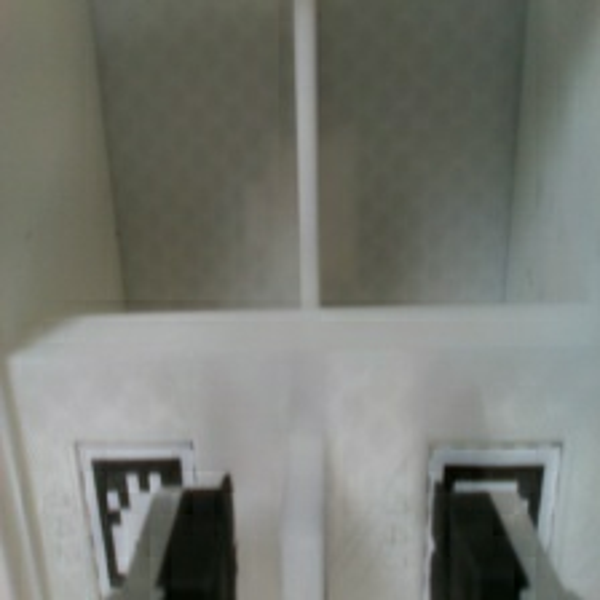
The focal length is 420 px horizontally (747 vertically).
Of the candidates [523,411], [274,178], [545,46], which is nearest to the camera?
[523,411]

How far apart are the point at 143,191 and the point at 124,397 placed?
6.0 centimetres

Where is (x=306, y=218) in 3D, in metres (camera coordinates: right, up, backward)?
(0.001, 0.014, -0.132)

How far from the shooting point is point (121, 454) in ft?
0.29

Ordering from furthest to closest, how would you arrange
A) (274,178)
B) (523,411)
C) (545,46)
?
(274,178), (545,46), (523,411)

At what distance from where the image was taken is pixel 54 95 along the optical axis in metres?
0.11

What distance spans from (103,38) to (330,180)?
0.07m

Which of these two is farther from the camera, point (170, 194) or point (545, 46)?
point (170, 194)

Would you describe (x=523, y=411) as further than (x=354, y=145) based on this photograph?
No

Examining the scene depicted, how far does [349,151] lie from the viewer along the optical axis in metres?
0.13

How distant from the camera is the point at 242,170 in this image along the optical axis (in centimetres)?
13.2

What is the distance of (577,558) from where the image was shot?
0.303 ft

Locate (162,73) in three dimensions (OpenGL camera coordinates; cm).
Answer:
(-4.3, 3.7, -12.7)

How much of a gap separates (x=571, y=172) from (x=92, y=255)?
0.412 feet

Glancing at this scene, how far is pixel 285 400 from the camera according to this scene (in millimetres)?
86

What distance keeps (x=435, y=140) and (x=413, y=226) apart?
0.02 meters

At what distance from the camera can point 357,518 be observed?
0.302ft

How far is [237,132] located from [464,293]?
7.8cm

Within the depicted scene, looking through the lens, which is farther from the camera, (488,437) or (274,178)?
(274,178)

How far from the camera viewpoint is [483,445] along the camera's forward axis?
87 millimetres

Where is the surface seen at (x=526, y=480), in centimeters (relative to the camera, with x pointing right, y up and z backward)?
(4.6, -2.2, -8.9)

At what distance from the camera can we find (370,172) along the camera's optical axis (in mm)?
130
